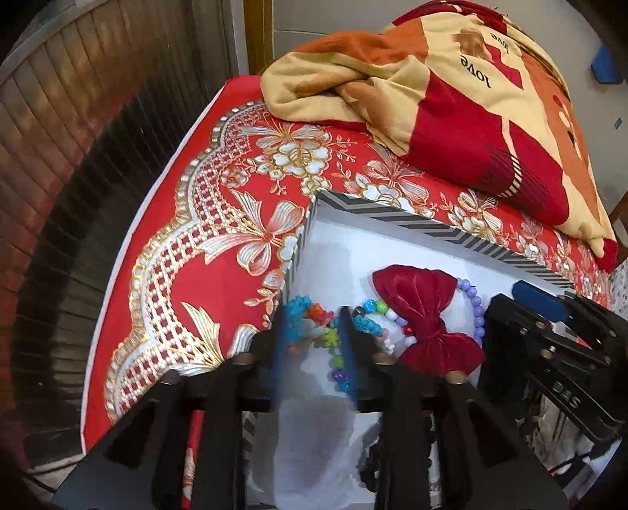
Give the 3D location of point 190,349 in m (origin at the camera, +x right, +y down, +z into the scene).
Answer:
(-0.086, 0.066, 0.150)

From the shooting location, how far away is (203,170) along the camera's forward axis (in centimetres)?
20.6

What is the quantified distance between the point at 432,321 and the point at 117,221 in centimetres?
38.7

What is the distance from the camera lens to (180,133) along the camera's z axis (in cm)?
34.1

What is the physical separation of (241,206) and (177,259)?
0.069 meters

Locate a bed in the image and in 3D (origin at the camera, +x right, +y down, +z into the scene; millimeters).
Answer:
(165, 297), at (-112, 31, 161)

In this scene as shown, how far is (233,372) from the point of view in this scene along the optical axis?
0.074 m

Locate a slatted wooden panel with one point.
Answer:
[79, 130]

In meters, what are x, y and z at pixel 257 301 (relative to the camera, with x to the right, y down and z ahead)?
(-0.038, 0.032, 0.167)

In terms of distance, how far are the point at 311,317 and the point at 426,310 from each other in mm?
80

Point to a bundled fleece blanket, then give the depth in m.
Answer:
(451, 105), 0.205 m

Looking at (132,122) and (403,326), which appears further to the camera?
(132,122)

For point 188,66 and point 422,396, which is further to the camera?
point 188,66

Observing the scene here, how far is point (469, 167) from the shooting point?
199mm

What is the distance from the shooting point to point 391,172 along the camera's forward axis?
0.220m

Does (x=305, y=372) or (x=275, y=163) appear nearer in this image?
(x=305, y=372)

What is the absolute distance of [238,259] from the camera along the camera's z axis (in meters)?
0.177

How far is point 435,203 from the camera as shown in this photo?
21.3 cm

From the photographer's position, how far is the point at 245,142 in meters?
0.221

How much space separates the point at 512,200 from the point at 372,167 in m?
0.182
